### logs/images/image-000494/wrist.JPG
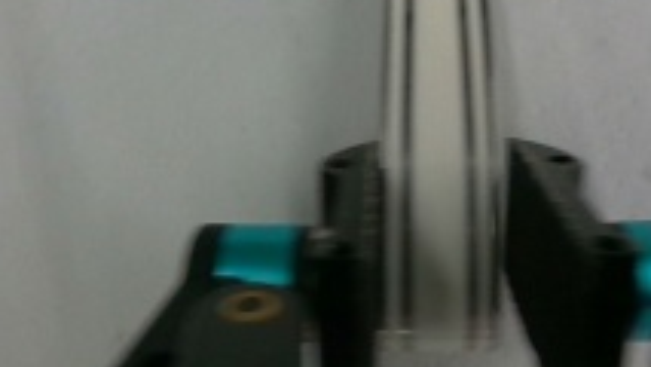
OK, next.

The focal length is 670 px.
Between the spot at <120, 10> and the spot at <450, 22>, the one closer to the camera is the spot at <450, 22>.
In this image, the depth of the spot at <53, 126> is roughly 120 mm.
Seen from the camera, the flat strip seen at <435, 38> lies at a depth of 88 mm.
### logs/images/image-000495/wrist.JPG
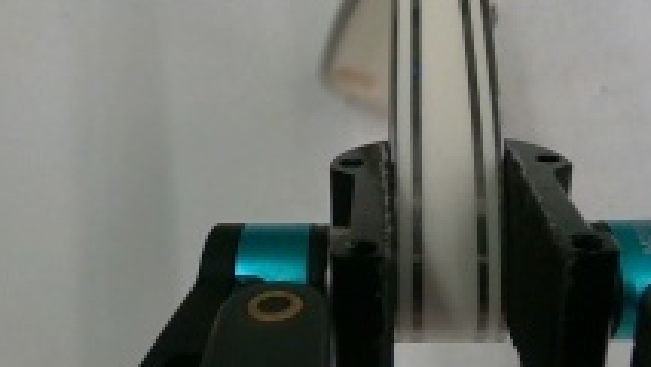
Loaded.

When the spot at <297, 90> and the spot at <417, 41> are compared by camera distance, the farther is the spot at <297, 90>.
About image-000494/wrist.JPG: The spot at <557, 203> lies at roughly 75 mm from the camera.
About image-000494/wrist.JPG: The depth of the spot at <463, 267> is 81 mm.
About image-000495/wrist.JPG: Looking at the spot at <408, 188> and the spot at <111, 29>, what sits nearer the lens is the spot at <408, 188>.
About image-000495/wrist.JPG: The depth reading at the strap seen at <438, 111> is 87 mm.
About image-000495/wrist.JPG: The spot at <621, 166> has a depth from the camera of 206 mm.
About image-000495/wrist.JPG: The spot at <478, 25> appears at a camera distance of 92 mm.
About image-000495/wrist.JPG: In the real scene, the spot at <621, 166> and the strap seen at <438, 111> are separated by 144 mm, point to point.
